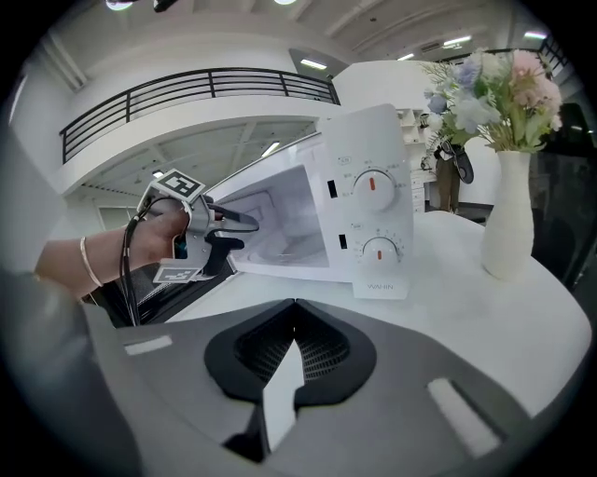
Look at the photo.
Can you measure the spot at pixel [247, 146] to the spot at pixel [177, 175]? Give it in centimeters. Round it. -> 370
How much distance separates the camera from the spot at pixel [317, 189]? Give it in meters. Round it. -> 0.18
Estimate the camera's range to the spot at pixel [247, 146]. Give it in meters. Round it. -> 3.01
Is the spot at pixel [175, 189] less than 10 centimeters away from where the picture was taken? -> No.
